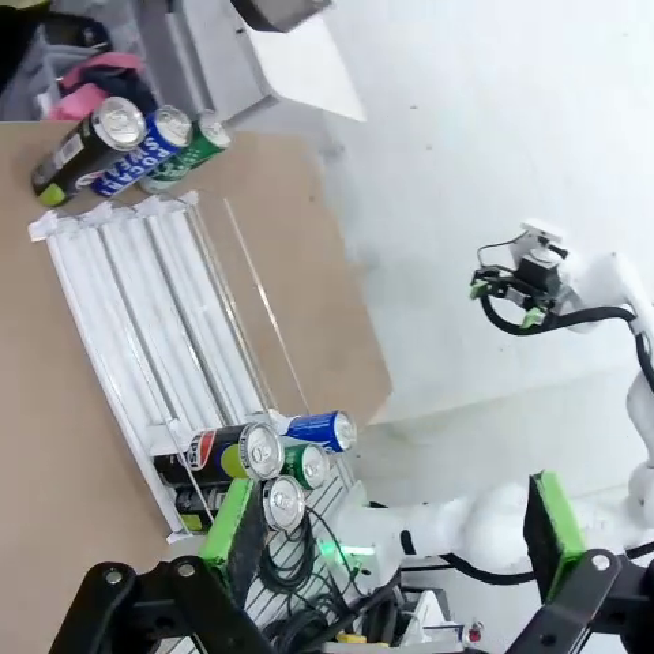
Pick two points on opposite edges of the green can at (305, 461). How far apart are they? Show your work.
Actual size ≈ 4.8 cm
Edge pixels: (305, 444), (305, 489)
Apparent size = 489 − 444 = 45 px
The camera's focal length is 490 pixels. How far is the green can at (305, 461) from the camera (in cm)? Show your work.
Depth = focal length × actual size / apparent size = 490 × 4.8 / 45 = 52.3 cm
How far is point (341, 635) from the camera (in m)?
0.87
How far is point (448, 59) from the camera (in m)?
1.63
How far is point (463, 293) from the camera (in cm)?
186.8
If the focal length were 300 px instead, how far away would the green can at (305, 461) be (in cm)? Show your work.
Depth = focal length × actual size / apparent size = 300 × 4.8 / 45 = 32.0 cm
